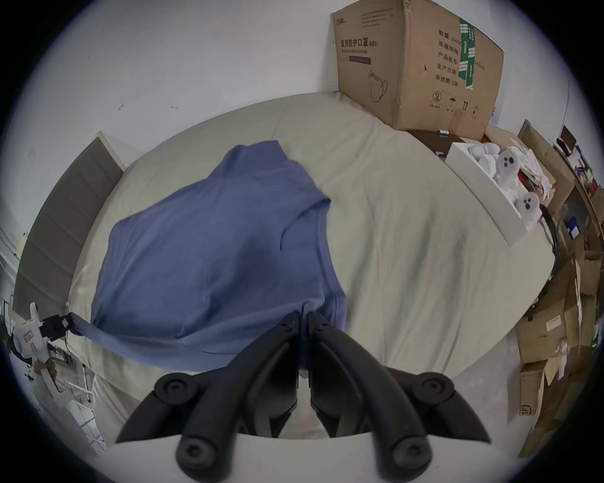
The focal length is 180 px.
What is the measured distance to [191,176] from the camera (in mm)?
427

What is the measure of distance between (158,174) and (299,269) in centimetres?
66.1

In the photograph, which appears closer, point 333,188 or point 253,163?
point 333,188

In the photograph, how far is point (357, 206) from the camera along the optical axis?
29.3cm

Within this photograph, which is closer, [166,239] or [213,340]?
[213,340]

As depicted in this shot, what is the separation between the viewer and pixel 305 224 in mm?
283

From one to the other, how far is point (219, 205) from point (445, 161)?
22.39 inches

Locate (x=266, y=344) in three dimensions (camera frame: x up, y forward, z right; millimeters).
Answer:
(-48, 75, -17)

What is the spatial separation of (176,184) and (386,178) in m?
0.555

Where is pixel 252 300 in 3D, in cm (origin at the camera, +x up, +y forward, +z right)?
(-7.7, 22.4, -6.5)

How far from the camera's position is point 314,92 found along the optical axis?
2.467ft

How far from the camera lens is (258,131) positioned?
511 mm

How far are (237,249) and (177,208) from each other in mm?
237

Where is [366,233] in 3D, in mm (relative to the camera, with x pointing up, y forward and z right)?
(13, 265, 100)

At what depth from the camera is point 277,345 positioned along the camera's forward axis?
0.074m

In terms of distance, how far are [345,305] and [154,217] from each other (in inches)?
19.44

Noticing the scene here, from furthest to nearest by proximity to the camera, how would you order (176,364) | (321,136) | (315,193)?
(321,136), (315,193), (176,364)

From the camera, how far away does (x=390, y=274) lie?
227mm

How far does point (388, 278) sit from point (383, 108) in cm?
59.1

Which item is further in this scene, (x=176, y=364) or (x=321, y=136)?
(x=321, y=136)

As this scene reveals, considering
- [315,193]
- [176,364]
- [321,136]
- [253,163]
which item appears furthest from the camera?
[321,136]

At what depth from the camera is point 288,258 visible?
0.255m

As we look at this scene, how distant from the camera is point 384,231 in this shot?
26.3cm
